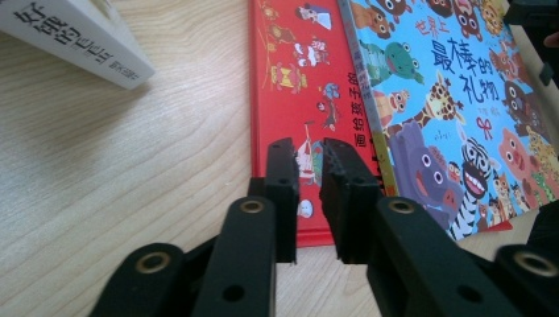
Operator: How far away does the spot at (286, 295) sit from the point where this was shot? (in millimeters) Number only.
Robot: 154
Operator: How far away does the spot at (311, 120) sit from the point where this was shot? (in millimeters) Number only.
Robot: 175
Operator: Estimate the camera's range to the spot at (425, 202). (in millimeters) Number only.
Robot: 191
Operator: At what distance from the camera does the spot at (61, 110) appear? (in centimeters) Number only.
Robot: 12.5
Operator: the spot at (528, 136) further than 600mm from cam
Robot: No
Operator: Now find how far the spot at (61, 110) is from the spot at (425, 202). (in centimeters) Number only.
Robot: 21.1
